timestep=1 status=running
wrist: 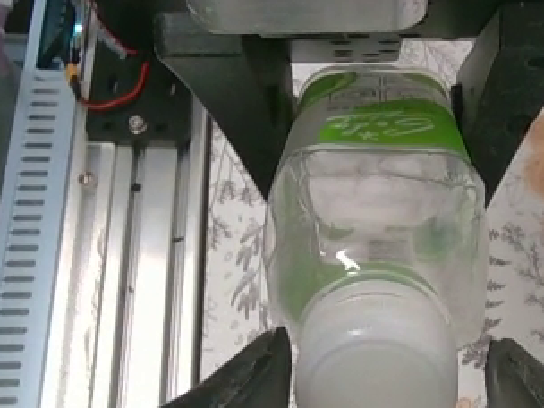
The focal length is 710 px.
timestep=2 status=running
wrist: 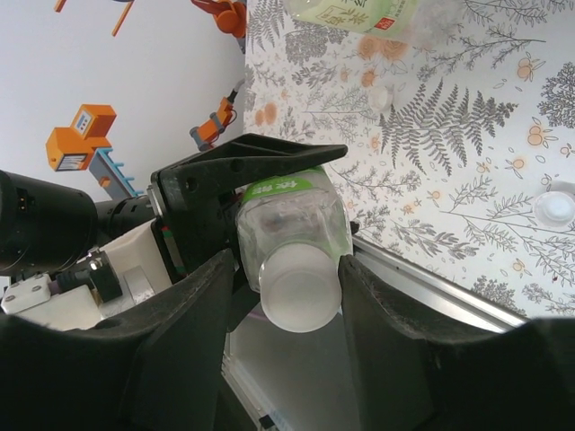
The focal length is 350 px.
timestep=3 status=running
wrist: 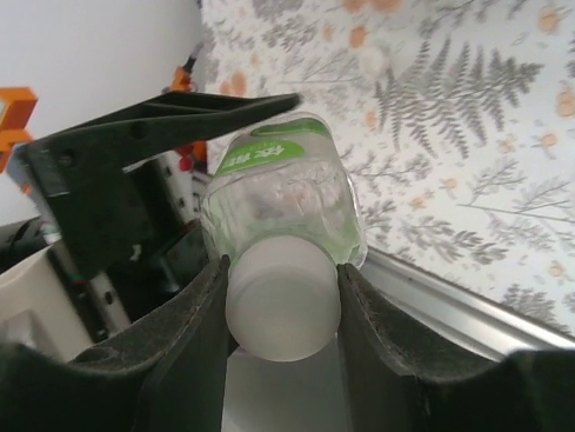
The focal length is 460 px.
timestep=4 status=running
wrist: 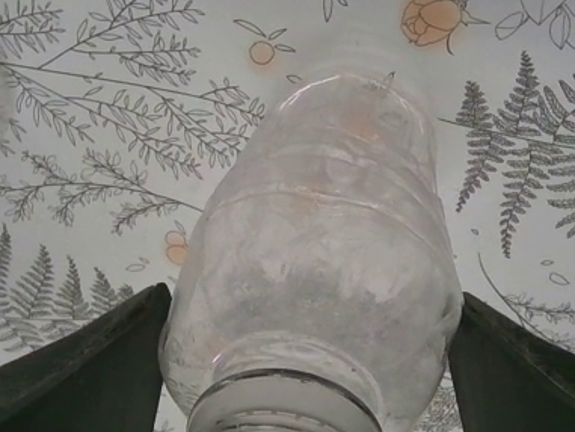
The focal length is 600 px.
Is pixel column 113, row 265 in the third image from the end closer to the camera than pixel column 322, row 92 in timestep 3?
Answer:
yep
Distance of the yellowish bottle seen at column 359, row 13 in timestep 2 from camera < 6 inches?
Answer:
nope
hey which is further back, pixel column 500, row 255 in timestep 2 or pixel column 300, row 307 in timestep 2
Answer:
pixel column 500, row 255 in timestep 2
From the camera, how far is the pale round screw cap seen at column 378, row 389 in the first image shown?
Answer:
roughly 5 inches
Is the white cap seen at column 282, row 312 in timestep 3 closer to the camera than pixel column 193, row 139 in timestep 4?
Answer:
yep
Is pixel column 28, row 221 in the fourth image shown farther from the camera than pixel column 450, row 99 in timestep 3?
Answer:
nope
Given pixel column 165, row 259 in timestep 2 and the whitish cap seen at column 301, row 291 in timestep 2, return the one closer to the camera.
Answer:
the whitish cap seen at column 301, row 291 in timestep 2
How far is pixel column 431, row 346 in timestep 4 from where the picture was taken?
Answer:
roughly 5 inches
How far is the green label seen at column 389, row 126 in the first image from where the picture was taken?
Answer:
roughly 7 inches
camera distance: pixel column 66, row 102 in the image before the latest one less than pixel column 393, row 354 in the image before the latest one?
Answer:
nope
